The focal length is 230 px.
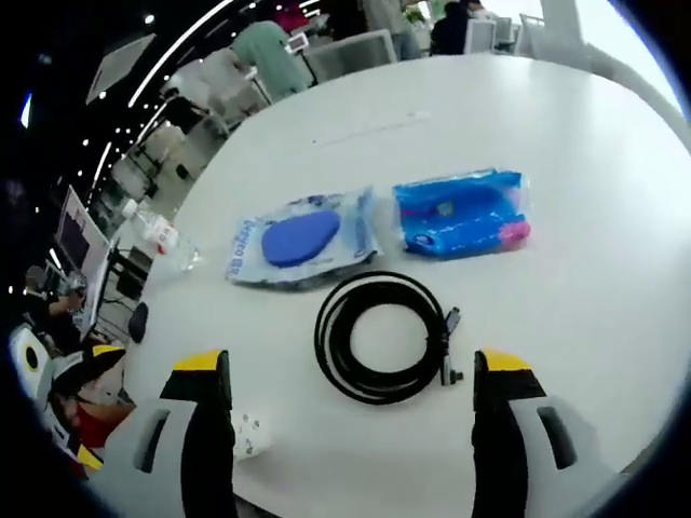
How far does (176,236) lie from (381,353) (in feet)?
1.22

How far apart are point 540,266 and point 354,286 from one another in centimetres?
18.1

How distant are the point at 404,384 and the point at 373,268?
0.11 m

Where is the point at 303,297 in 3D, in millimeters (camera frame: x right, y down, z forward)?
(-48, 44, 231)

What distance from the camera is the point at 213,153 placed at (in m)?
2.88

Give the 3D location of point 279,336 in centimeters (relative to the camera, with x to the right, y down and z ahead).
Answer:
(-7.3, 8.3, 21.6)

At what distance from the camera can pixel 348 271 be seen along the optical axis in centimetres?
22.6

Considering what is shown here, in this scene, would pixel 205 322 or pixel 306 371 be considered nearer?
pixel 306 371

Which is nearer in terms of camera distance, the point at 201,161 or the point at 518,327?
the point at 518,327

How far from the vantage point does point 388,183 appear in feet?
0.91

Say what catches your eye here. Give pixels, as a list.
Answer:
- white round table [605,270]
- water bottle [157,233]

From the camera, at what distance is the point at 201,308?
0.938 ft

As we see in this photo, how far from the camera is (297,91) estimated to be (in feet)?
5.04

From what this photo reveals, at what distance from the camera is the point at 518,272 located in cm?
16.3

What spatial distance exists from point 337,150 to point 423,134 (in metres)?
0.15

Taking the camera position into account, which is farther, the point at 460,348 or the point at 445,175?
the point at 445,175

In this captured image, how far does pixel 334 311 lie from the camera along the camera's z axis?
0.21 meters

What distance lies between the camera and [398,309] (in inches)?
7.48
